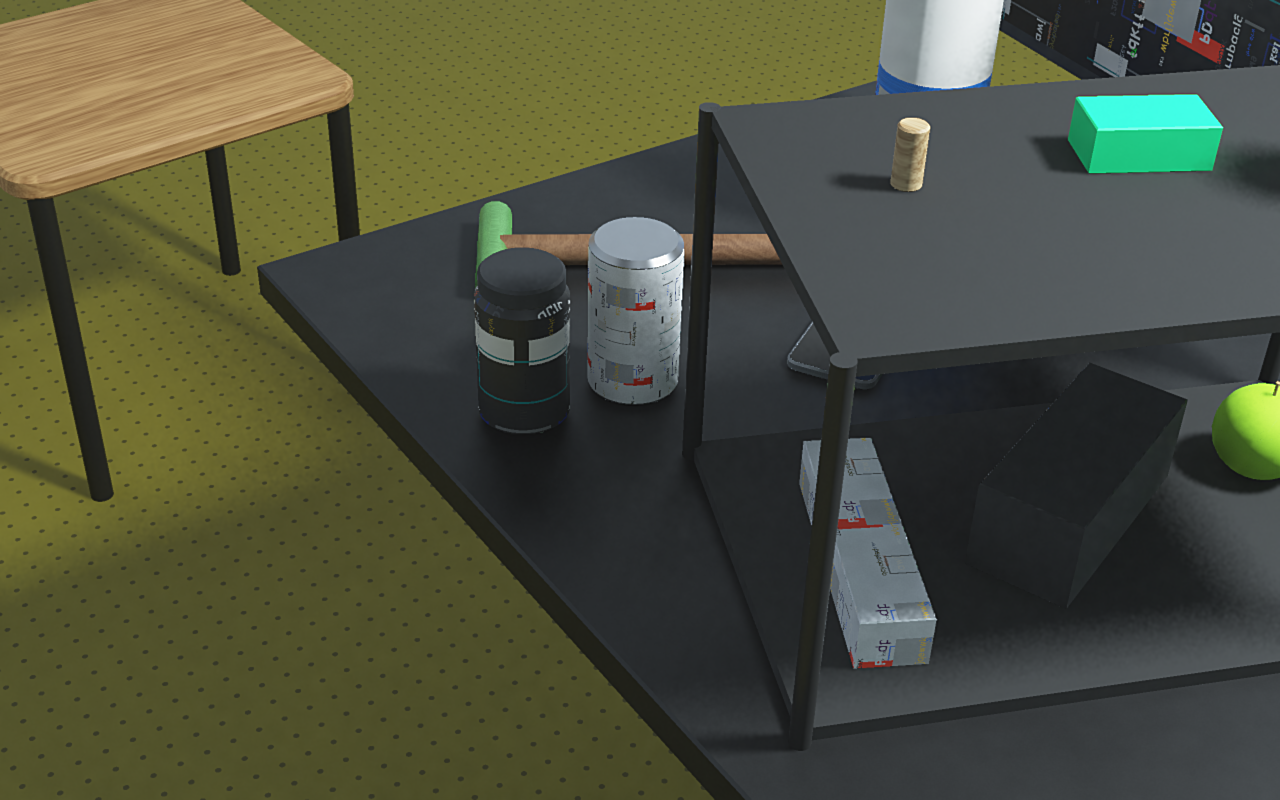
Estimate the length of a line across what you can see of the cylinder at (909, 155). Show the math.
Real span: about 4.1 cm
Opposite edges: (905, 191), (914, 118)
Span in pixels = sqrt((914 - 905)^2 + (191 - 118)^2) = 74 px
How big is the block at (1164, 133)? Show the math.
Real span: about 8.3 cm
Opposite edges: (1069, 135), (1221, 132)
Span in pixels = sqrt((1221 - 1069)^2 + (135 - 132)^2) = 152 px
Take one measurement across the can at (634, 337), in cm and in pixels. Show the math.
Real span: about 13.3 cm
Opposite edges: (634, 405), (636, 217)
Span in pixels = sqrt((636 - 634)^2 + (405 - 217)^2) = 188 px
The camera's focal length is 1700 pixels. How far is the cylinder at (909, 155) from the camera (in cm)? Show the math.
Depth = focal length * real span / span in pixels = 1700 * 4.1 / 74 = 94.2 cm
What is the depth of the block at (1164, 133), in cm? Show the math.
Depth = focal length * real span / span in pixels = 1700 * 8.3 / 152 = 92.8 cm
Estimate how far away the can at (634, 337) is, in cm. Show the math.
Depth = focal length * real span / span in pixels = 1700 * 13.3 / 188 = 120.3 cm
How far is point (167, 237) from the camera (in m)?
2.649
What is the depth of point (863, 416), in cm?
121.6
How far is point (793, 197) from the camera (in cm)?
93.3
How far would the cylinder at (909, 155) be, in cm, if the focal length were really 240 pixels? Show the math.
Depth = focal length * real span / span in pixels = 240 * 4.1 / 74 = 13.3 cm
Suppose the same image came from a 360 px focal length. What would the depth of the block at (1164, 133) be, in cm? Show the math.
Depth = focal length * real span / span in pixels = 360 * 8.3 / 152 = 19.7 cm
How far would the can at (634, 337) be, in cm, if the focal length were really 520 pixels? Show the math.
Depth = focal length * real span / span in pixels = 520 * 13.3 / 188 = 36.8 cm
